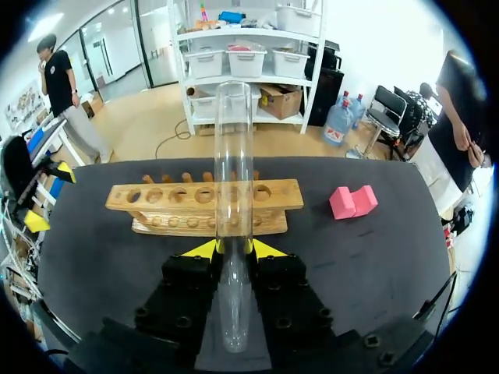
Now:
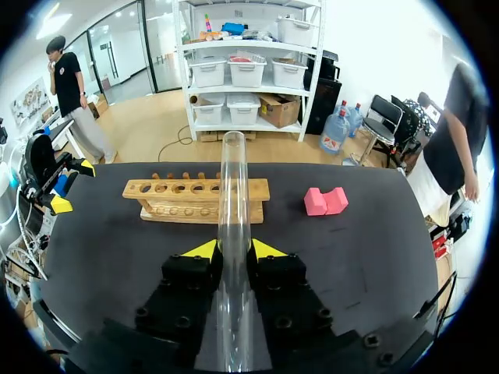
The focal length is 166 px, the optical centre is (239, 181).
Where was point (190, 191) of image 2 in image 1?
[194, 198]
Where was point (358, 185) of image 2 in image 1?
[379, 180]
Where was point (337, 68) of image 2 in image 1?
[338, 58]
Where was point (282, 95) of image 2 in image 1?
[283, 85]
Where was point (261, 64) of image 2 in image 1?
[261, 52]
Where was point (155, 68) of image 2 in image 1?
[150, 64]
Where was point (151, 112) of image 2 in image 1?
[147, 108]
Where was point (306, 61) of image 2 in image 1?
[307, 50]
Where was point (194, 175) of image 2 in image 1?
[198, 177]
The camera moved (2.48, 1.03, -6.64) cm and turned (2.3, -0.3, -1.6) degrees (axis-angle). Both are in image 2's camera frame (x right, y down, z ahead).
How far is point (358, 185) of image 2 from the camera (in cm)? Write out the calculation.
Match in image 1: (379, 180)
Lens distortion: too large to triangulate
Depth ≈ 35.3 cm
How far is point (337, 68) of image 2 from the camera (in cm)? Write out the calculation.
Match in image 1: (338, 58)
Lens distortion: too large to triangulate
Depth ≈ 122.7 cm
